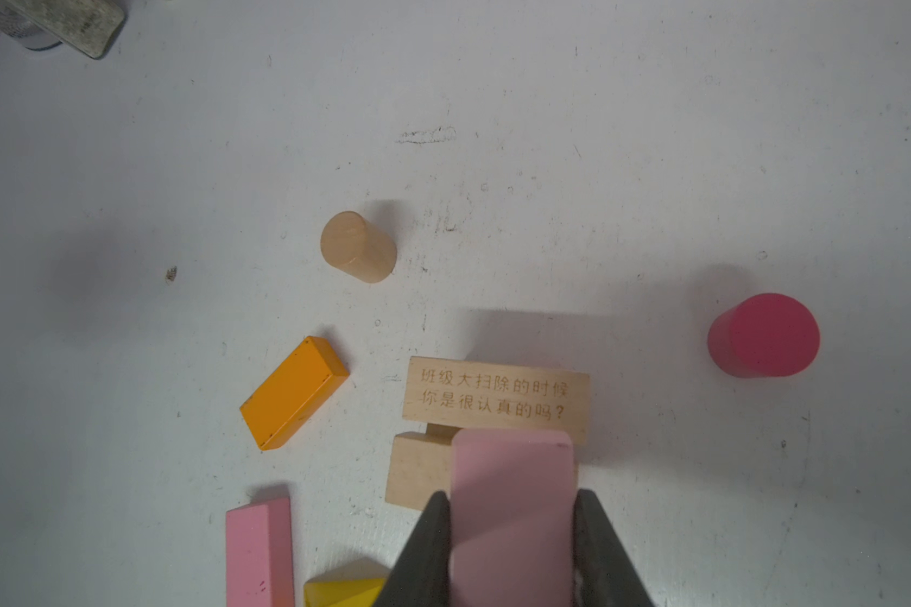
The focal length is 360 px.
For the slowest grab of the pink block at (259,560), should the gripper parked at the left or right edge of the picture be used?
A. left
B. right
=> B. right
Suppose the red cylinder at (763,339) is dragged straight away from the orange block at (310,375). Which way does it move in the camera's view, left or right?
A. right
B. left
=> A. right
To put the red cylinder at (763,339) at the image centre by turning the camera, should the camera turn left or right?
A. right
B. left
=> A. right
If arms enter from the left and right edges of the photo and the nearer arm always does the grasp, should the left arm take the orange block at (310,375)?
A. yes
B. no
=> A. yes
